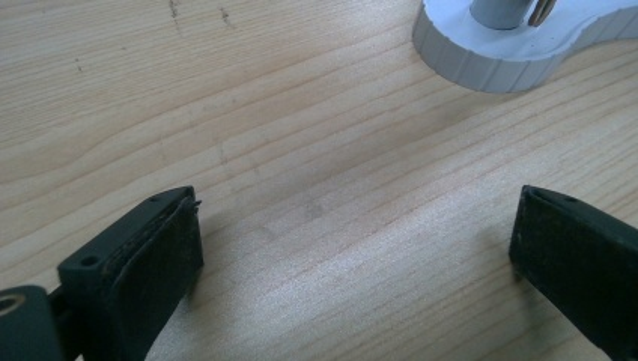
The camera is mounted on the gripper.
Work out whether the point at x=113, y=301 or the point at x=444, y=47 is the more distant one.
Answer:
point at x=444, y=47
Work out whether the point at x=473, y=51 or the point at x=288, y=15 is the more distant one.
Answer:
point at x=288, y=15
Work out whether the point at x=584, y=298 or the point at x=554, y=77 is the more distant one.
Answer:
point at x=554, y=77
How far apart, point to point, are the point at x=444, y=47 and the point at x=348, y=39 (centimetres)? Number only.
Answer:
3.9
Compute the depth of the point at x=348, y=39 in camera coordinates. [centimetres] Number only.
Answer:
13.6
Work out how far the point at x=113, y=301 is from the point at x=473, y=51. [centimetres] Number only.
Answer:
12.5
